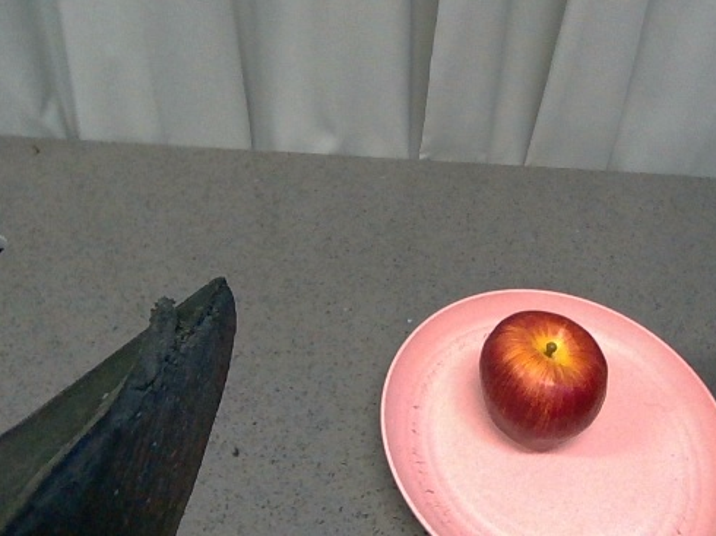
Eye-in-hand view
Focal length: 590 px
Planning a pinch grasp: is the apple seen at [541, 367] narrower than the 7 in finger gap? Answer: yes
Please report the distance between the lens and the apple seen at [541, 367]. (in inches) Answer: Measured from the camera, the apple seen at [541, 367] is 13.9 in away.
